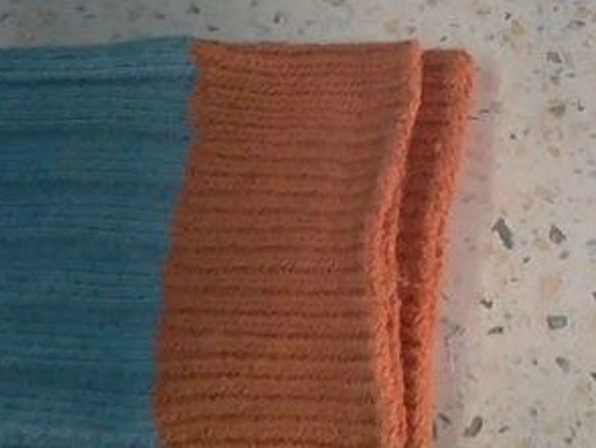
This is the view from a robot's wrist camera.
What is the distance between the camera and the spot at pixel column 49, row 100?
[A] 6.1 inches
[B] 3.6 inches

[A] 6.1 inches

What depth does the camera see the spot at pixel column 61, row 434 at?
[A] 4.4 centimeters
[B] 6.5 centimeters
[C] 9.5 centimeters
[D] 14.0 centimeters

[D] 14.0 centimeters

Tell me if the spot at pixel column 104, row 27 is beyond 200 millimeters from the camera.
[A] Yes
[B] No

[B] No

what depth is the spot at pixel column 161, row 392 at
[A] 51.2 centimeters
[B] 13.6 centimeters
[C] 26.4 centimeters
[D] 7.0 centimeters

[B] 13.6 centimeters

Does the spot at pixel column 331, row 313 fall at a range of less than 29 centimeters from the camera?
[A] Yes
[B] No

[A] Yes

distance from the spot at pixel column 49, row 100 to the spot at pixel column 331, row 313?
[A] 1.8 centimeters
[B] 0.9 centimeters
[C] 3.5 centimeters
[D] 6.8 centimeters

[D] 6.8 centimeters

